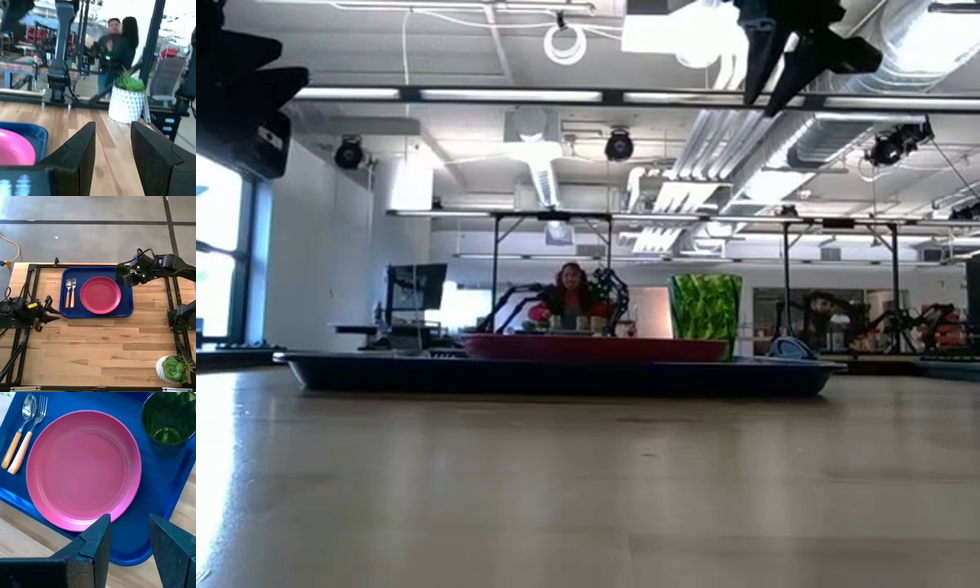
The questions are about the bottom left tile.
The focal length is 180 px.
If you want to line up with the green cup at (x=172, y=416), is it a left or a right move?
Answer: Right.
Teleop check — nudging the hand 0.58 m forward, would it still be short of the green cup at (x=172, y=416)?
Answer: No.
From the wrist camera's point of view, how high or low is the green cup at (x=172, y=416) relative to the gripper's aim? In m, please.
Answer: Up 0.068 m.
